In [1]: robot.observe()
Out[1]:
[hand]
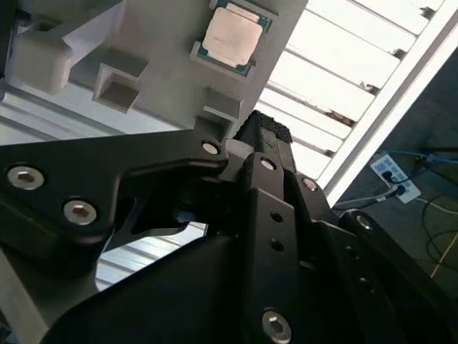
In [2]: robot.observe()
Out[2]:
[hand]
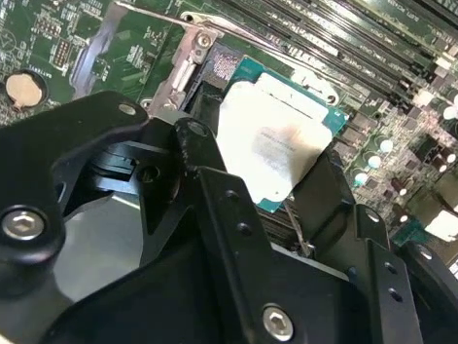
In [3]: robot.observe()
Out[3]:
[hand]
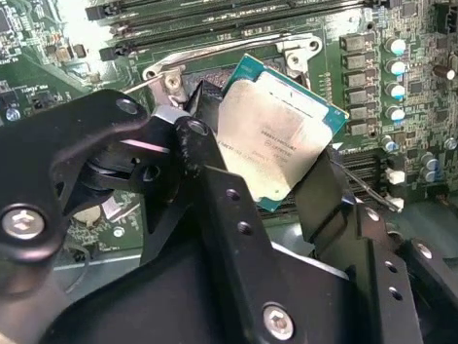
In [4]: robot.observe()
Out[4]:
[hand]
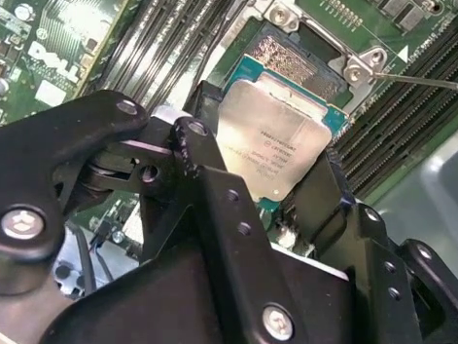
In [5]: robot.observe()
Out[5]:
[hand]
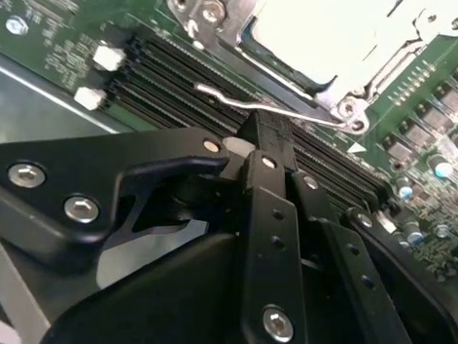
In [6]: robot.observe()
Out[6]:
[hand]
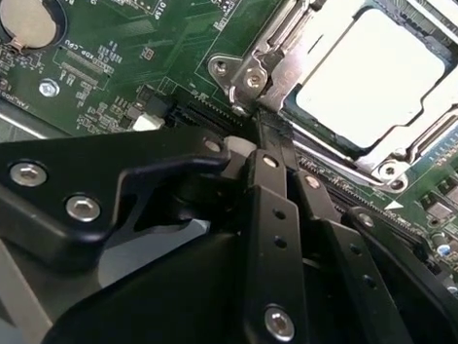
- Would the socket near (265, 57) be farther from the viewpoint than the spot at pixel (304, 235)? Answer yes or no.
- yes
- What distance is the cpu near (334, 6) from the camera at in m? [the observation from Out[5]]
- roughly 0.140 metres
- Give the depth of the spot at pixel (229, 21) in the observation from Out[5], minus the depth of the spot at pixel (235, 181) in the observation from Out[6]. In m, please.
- 0.031 metres
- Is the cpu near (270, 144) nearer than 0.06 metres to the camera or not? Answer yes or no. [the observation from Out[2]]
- no
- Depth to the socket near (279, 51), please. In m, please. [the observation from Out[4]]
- roughly 0.182 metres
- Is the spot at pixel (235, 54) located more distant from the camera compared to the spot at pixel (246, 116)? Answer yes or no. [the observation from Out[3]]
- yes
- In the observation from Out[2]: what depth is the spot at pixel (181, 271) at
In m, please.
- roughly 0.076 metres
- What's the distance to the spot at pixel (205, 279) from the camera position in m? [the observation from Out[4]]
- roughly 0.075 metres
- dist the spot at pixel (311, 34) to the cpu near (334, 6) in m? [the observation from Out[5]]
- roughly 0.013 metres
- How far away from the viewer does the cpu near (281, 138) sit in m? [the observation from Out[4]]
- roughly 0.145 metres
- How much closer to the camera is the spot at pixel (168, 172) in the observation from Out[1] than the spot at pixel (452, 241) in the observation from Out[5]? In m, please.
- 0.113 metres
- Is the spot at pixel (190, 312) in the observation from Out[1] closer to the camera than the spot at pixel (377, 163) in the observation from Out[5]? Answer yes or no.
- yes
